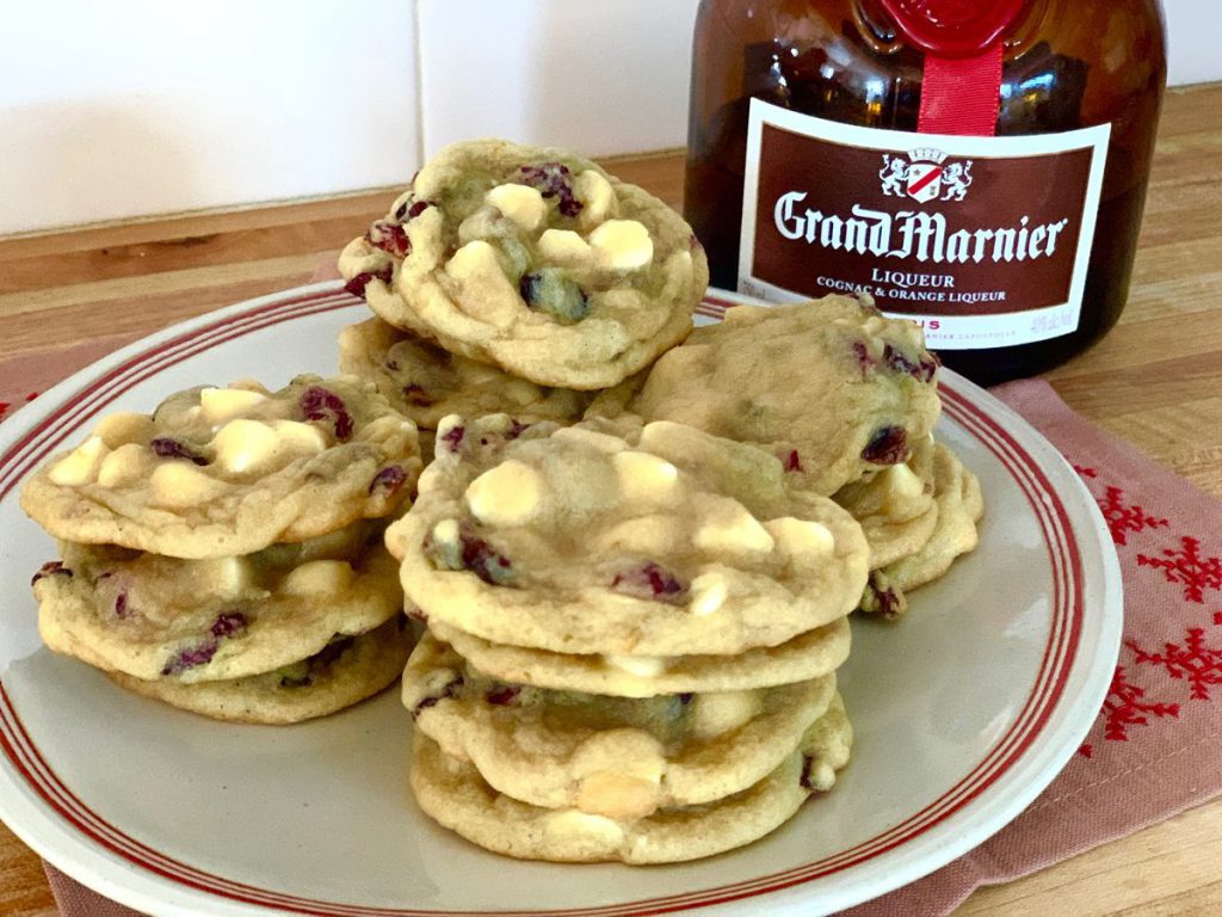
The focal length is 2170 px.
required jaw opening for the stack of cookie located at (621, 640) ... 7 centimeters
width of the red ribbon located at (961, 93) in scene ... 2 centimeters
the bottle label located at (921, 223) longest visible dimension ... 8 centimeters
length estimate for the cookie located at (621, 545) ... 8 centimeters
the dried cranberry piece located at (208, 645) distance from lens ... 37 centimeters
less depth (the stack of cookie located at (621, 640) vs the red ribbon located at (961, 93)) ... The stack of cookie
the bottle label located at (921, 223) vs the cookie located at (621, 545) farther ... The bottle label
